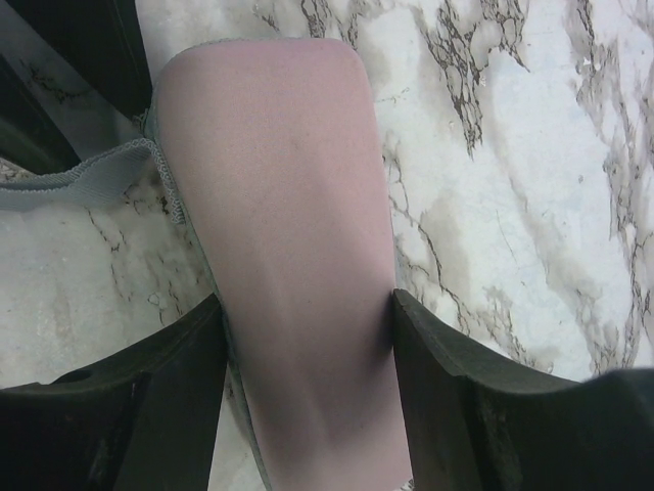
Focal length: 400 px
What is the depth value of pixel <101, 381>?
Pixel <101, 381> sits about 71 millimetres away.
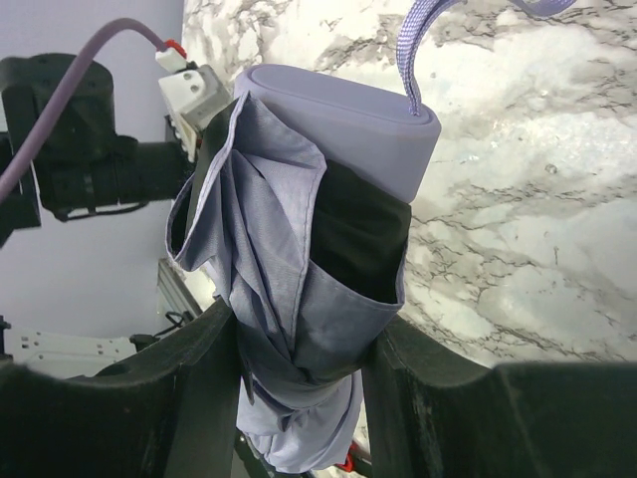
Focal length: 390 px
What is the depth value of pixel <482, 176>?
Pixel <482, 176> sits about 269 millimetres away.
